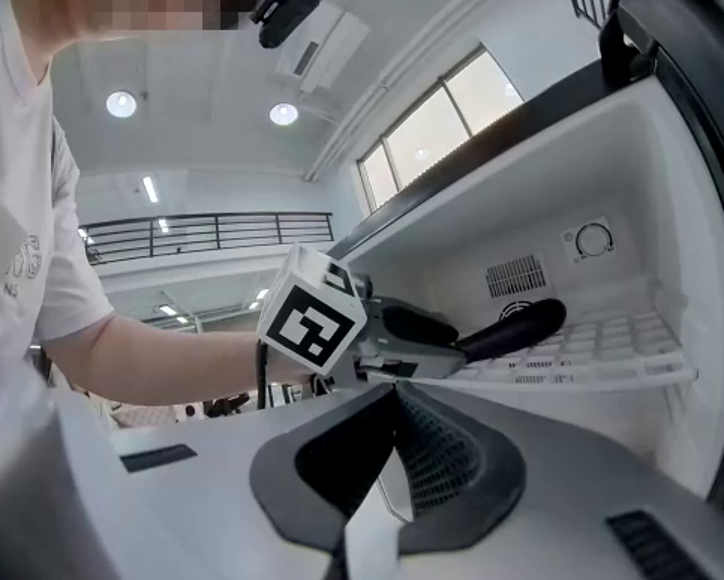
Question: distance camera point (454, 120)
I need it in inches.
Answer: 108.6 inches.

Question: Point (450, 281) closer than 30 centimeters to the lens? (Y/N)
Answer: N.

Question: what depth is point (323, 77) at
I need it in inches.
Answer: 113.6 inches.

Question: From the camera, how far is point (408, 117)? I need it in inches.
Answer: 134.8 inches.

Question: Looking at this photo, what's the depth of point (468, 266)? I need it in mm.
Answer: 345 millimeters.

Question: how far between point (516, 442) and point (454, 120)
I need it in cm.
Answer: 403.3 centimeters.

